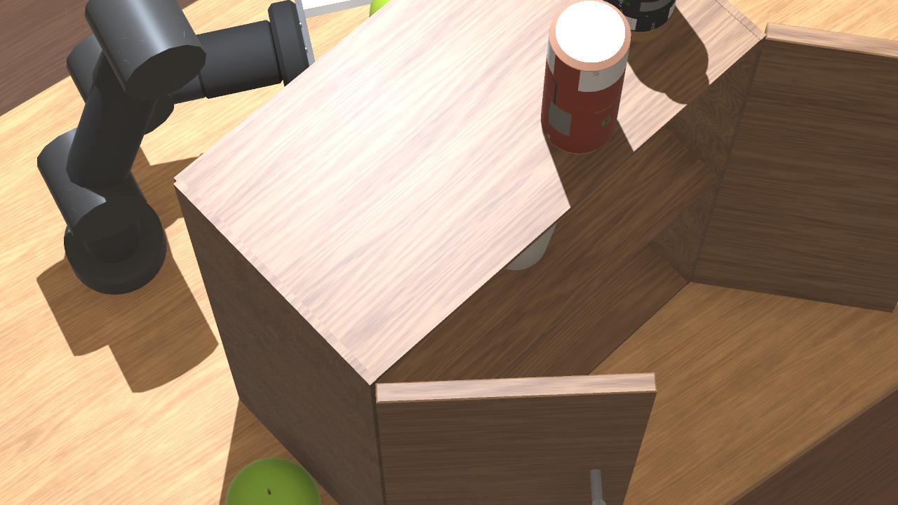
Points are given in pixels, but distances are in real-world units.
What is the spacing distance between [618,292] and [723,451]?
17.7 centimetres

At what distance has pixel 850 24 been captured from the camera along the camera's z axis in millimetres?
2008

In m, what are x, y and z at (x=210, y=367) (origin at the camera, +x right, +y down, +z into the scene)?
(-0.220, 0.106, 1.873)

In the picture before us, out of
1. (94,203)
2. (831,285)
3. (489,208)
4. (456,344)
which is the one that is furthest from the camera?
(831,285)

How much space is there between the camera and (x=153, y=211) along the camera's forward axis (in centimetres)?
189.6

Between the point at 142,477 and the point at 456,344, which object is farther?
the point at 142,477

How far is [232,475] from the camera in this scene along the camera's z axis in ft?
6.015

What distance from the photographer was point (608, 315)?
188.5cm

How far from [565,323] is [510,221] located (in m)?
0.492

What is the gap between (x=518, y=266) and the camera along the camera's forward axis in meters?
1.634

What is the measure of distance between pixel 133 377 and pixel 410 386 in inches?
22.69

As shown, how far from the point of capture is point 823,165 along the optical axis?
1.630m

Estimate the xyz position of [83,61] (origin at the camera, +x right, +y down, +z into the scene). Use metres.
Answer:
(-0.319, -0.167, 1.775)

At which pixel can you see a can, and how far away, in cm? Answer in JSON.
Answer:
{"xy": [584, 75], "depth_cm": 130.7}

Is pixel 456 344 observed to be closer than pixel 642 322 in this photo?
Yes

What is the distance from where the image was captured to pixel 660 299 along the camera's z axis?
1.891 meters

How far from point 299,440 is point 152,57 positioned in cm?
37.8

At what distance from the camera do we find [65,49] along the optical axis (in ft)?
8.983
